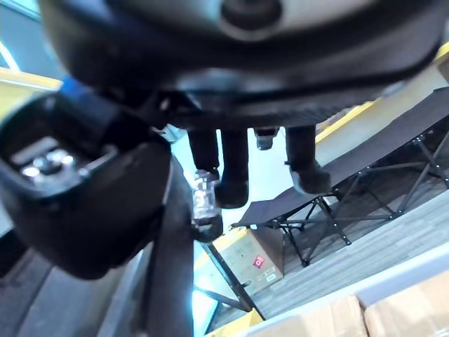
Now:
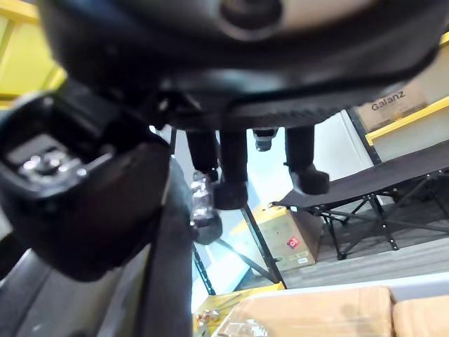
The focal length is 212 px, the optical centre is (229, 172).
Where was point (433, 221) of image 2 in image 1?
[372, 211]
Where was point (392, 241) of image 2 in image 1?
[344, 237]
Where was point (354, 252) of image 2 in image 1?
[315, 255]
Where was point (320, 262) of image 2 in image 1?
[288, 274]
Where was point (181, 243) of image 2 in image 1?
on the gripper
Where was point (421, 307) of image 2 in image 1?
[388, 307]
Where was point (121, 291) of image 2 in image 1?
moved
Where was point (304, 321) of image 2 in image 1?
out of view
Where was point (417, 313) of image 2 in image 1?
[386, 315]
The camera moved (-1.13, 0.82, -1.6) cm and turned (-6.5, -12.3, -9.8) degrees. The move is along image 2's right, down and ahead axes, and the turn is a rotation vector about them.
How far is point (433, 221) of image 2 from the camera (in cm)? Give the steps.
Match in image 1: (372, 211)
Lens distortion: small
With the camera's turn undone = (372, 211) rotated by (6.5, 12.3, 9.8) degrees = (437, 223)
Parallax in x = 437 - 433 = 4 px, too small to triangulate
Depth by eye ≈ 128.3 cm
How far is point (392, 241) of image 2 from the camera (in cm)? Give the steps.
Match in image 1: (344, 237)
Lens distortion: small
With the camera's turn undone = (344, 237) rotated by (6.5, 12.3, 9.8) degrees = (393, 244)
Parallax in y = 244 - 241 = 3 px, too small to triangulate
Depth by eye ≈ 133.0 cm
